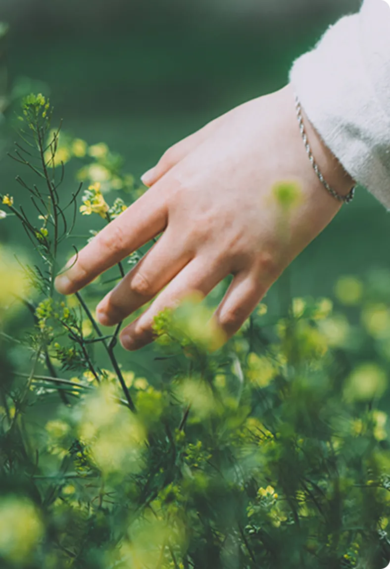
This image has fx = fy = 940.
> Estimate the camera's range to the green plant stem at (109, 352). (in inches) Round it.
Around 18 inches.
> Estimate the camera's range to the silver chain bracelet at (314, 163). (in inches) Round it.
Around 20 inches.
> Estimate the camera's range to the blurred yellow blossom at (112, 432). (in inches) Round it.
Around 15 inches.
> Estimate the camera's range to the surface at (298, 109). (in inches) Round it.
Around 20 inches.
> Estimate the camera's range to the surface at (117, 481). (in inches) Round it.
Around 15 inches.
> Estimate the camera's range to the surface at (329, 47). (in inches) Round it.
Around 20 inches.
